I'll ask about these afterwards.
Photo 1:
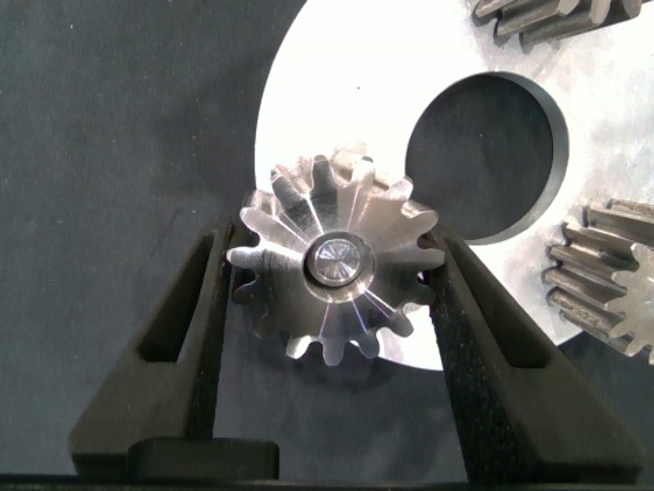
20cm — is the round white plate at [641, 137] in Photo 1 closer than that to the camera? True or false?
true
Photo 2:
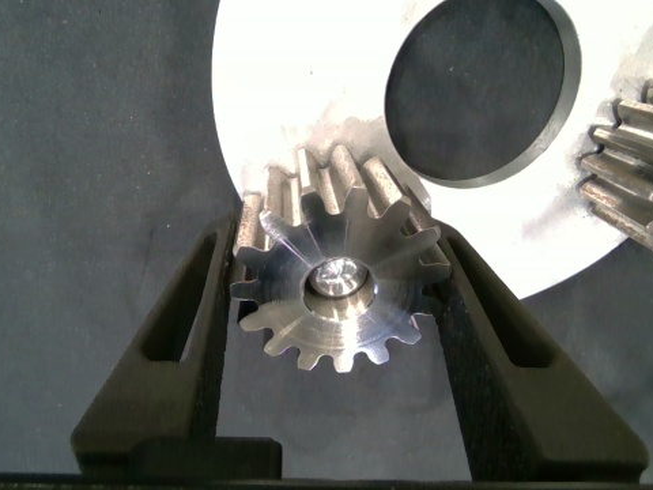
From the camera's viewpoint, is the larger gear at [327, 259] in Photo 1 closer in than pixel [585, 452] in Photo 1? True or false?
false
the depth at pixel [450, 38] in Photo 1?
Maybe 12.9cm.
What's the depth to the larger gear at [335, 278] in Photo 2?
I'd say 10.7cm.
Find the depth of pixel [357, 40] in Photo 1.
12.4cm.
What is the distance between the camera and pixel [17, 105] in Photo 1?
Roughly 11.6cm.
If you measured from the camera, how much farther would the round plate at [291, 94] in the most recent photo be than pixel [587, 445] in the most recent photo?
About 4.6cm further away.
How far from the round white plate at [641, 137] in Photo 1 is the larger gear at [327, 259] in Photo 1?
Close to 11.4cm.
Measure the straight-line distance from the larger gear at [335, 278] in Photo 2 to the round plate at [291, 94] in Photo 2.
Best guess: 4.9cm.
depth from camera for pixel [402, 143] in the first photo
It's 13.4cm away.
